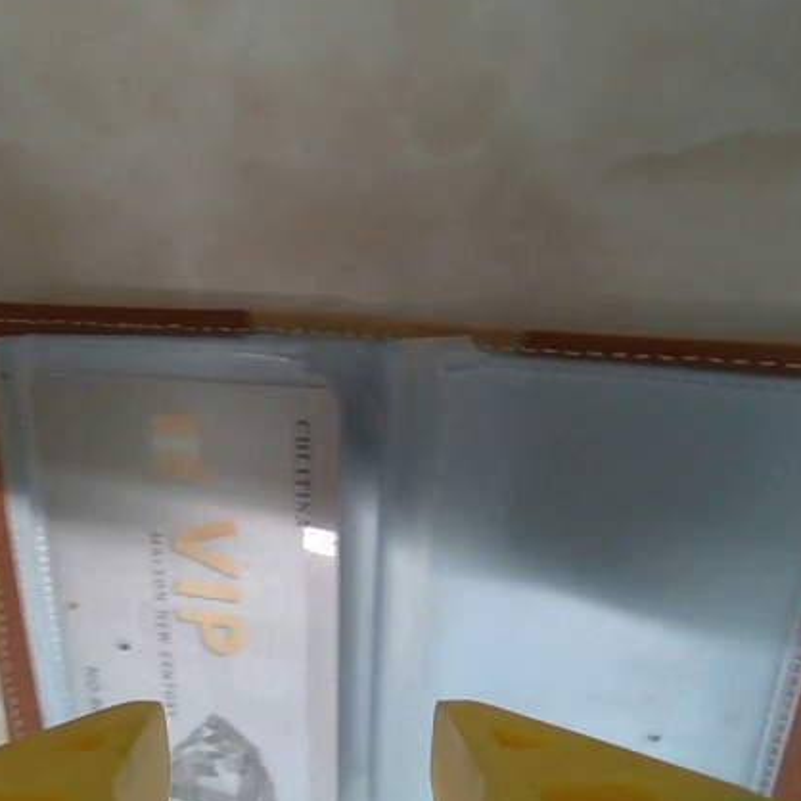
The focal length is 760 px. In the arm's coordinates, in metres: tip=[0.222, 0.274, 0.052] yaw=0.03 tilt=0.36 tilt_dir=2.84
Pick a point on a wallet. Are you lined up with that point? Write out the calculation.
Wallet: pixel (297, 529)
Spot straight below the gripper: (367, 604)
Gap right in the picture ≈ -0.012 m
Gap up in the picture ≈ 0.011 m
Picture right, in the arm's axes = (cos(yaw), sin(yaw)) = (cos(0.03), sin(0.03)) = (1.000, 0.030)
Picture up, in the arm's axes = (-sin(yaw), cos(yaw)) = (-0.030, 1.000)
Move = gap right * picture right + gap up * picture up = -0.012 * (1.000, 0.030) + 0.011 * (-0.030, 1.000) = (-0.012, 0.011) m
Target = tip + move = (0.222, 0.274) + (-0.012, 0.011) = (0.210, 0.285) m
Length of the move = sqrt((-0.012)^2 + 0.011^2) = 0.016 m
Lined up (within 0.02 m)? 0.016 < 0.02, so yes
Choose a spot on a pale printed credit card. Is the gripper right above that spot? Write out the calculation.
Pale printed credit card: pixel (190, 491)
Spot straight below the gripper: (367, 604)
Gap right in the picture ≈ -0.032 m
Gap up in the picture ≈ 0.016 m
Picture right, in the arm's axes = (cos(yaw), sin(yaw)) = (cos(0.03), sin(0.03)) = (1.000, 0.030)
Picture up, in the arm's axes = (-sin(yaw), cos(yaw)) = (-0.030, 1.000)
Move = gap right * picture right + gap up * picture up = -0.032 * (1.000, 0.030) + 0.016 * (-0.030, 1.000) = (-0.032, 0.015) m
Target = tip + move = (0.222, 0.274) + (-0.032, 0.015) = (0.190, 0.289) m
Length of the move = sqrt((-0.032)^2 + 0.015^2) = 0.035 m
Lined up (within 0.02 m)? 0.035 >= 0.02, so no
